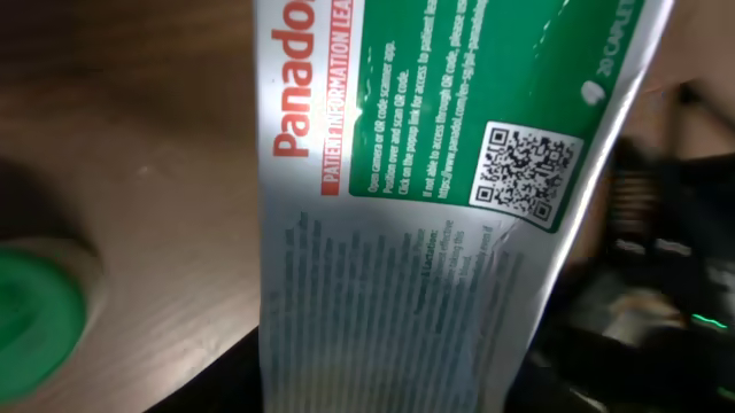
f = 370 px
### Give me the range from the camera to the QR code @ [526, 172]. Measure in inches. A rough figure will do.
2 in

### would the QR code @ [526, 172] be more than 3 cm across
No

